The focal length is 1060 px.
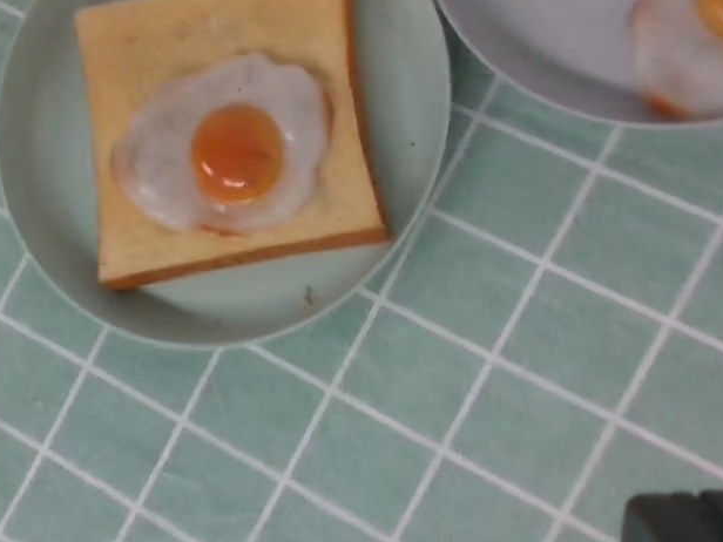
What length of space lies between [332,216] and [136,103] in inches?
3.73

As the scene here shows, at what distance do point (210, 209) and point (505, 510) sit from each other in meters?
0.158

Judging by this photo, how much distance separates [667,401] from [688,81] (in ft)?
0.373

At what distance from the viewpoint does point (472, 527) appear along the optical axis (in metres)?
0.395

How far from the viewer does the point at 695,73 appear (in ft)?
1.286

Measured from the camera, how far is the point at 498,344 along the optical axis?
0.403 metres

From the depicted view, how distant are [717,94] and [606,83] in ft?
0.125

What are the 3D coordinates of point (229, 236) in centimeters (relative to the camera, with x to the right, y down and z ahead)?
(-5.1, -1.3, 40.7)

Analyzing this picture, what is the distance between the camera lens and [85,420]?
1.413 ft

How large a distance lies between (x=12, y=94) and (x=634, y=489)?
0.291 metres

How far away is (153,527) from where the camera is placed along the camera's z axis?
0.418m

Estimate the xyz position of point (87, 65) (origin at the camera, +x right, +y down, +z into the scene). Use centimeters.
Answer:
(-11.2, -8.4, 43.1)

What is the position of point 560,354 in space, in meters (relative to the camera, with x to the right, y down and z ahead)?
(0.073, 0.031, 0.398)

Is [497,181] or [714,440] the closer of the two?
[714,440]

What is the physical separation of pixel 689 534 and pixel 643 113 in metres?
0.312

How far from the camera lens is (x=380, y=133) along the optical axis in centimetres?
42.1

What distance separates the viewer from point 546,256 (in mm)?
404

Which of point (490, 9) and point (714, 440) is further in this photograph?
point (490, 9)

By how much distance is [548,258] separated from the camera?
1.325ft

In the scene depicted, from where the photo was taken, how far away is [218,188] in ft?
1.325
